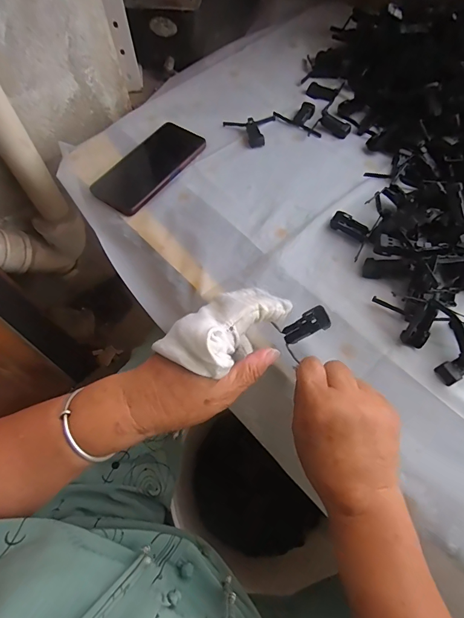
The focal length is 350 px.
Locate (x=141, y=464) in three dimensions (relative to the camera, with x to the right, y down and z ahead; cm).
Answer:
(-11.2, 19.3, 44.0)

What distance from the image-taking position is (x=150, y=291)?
42.0cm

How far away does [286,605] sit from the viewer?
0.402 m

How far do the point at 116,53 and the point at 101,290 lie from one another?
0.507 metres

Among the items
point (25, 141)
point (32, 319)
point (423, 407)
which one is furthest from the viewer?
point (32, 319)

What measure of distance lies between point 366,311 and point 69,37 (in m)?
0.543

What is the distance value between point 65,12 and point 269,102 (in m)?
0.300

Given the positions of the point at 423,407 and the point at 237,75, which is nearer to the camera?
the point at 423,407

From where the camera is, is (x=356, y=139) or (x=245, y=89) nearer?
(x=356, y=139)

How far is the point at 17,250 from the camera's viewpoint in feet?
2.022

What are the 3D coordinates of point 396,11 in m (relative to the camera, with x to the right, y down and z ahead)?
(0.258, -0.468, 0.556)

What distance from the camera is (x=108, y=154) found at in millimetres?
493

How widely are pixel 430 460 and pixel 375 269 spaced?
200 millimetres

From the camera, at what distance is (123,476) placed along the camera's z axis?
0.424 meters

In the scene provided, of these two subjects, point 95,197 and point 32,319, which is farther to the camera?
point 32,319

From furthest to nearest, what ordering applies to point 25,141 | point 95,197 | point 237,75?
1. point 237,75
2. point 25,141
3. point 95,197

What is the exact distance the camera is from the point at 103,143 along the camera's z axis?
1.663ft

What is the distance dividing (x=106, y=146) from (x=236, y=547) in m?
0.685

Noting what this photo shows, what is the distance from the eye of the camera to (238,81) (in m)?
0.579

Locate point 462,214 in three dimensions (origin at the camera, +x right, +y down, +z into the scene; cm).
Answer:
(25.4, -10.4, 39.1)

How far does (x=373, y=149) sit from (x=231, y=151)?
199 millimetres

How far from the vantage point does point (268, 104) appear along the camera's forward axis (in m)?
0.549

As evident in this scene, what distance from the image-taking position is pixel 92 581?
217mm
